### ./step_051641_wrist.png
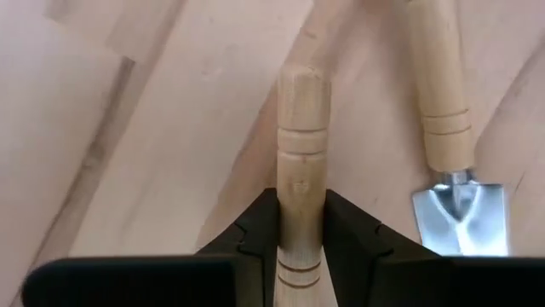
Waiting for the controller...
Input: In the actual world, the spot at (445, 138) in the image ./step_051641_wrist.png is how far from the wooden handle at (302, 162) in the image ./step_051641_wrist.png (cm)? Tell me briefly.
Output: ~5.9cm
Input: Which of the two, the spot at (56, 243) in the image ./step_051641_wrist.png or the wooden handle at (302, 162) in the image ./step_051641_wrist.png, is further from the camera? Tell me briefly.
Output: Farther: the spot at (56, 243) in the image ./step_051641_wrist.png
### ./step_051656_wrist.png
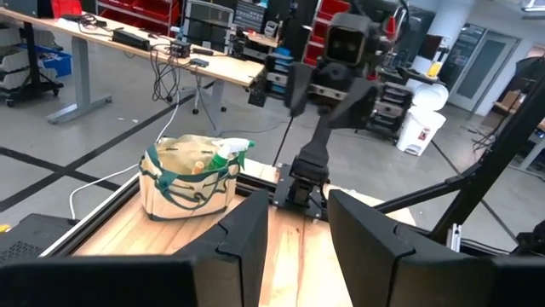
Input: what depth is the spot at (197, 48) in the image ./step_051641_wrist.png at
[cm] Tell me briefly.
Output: About 10.3cm.
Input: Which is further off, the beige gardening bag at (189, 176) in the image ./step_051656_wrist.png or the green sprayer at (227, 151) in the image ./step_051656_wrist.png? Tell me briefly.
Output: That would be the green sprayer.
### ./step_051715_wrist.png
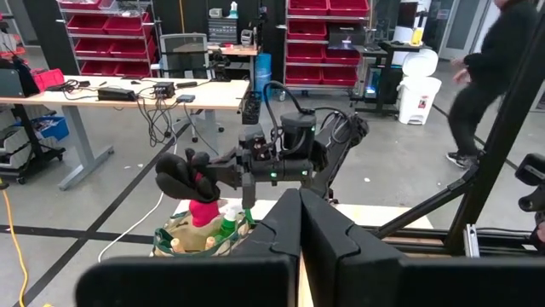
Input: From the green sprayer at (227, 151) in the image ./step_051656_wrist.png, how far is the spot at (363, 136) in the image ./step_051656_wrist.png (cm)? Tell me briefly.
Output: 354.5cm or so.
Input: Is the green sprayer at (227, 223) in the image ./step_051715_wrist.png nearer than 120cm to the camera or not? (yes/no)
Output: Yes
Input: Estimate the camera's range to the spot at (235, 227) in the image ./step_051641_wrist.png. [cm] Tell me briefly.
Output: The spot at (235, 227) in the image ./step_051641_wrist.png sits about 7.3cm away.
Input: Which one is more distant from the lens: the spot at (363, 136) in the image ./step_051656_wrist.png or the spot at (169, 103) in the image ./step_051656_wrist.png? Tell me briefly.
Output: The spot at (363, 136) in the image ./step_051656_wrist.png is further.
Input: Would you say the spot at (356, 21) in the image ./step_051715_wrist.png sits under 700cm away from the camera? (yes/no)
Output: Yes
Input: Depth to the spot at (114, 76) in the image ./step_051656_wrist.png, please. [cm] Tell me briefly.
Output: I'd estimate 340.7cm.
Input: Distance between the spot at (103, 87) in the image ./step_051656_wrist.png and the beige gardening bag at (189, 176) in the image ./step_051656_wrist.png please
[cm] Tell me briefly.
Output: Around 318.9cm.
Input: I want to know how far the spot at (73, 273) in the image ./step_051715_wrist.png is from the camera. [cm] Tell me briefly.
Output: 160.4cm.
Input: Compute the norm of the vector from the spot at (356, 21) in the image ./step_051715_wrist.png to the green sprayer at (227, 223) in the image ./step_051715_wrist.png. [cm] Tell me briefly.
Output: Estimated: 412.4cm.
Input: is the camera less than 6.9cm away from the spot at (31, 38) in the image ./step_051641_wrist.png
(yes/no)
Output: No
